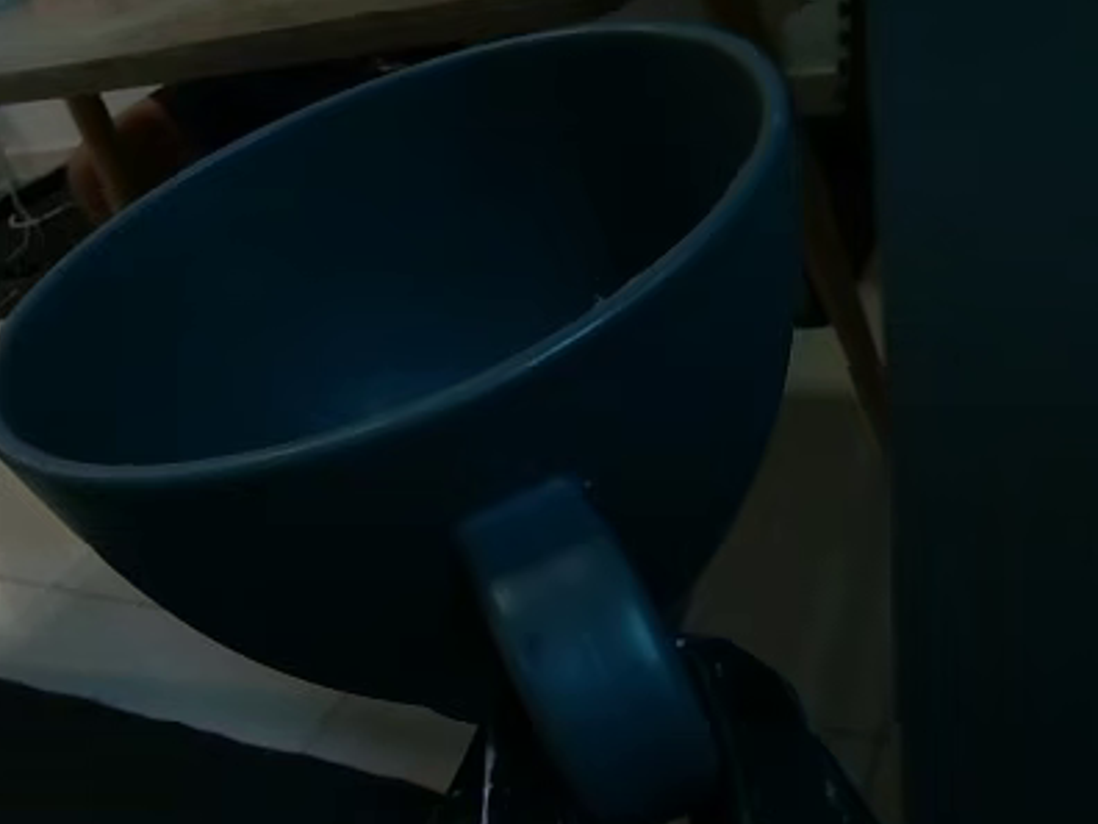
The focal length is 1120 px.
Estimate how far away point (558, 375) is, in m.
0.088
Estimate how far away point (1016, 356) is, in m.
0.291
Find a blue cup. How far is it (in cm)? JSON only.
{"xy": [547, 373], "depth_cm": 8.8}
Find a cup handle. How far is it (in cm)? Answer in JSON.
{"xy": [591, 653], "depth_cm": 7.9}
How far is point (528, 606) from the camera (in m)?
0.083
